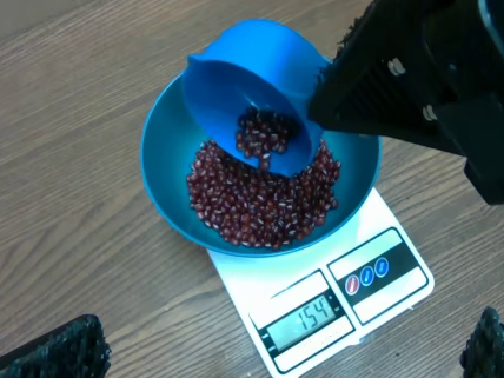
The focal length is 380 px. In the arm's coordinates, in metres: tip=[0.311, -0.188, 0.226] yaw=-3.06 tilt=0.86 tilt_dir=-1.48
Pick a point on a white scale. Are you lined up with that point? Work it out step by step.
White scale: at (386, 272)
Going straight down, the gripper lands at: (293, 355)
Error right in the image ≈ 0.076 m
Error up in the image ≈ 0.064 m
Image right, in the arm's axes = (cos(yaw), sin(yaw)) = (cos(-3.06), sin(-3.06)) = (-0.997, -0.082)
Image up, in the arm's axes = (-sin(yaw), cos(yaw)) = (0.082, -0.997)
Move = error right × image right + error up × image up = 0.076 × (-0.997, -0.082) + 0.064 × (0.082, -0.997) = (-0.071, -0.070) m
Target = tip + move = (0.311, -0.188) + (-0.071, -0.070) = (0.240, -0.258) m
Length of the move = √((-0.071)² + (-0.070)²) = 0.100 m
Lined up (within 0.02 m)? 0.100 ≥ 0.02, so no
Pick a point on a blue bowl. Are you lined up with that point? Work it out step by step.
Blue bowl: at (156, 166)
Going straight down, the gripper lands at: (293, 355)
Error right in the image ≈ -0.099 m
Error up in the image ≈ 0.124 m
Image right, in the arm's axes = (cos(yaw), sin(yaw)) = (cos(-3.06), sin(-3.06)) = (-0.997, -0.082)
Image up, in the arm's axes = (-sin(yaw), cos(yaw)) = (0.082, -0.997)
Move = error right × image right + error up × image up = -0.099 × (-0.997, -0.082) + 0.124 × (0.082, -0.997) = (0.109, -0.116) m
Target = tip + move = (0.311, -0.188) + (0.109, -0.116) = (0.420, -0.304) m
Length of the move = √(0.109² + (-0.116)²) = 0.159 m
Lined up (within 0.02 m)? 0.159 ≥ 0.02, so no
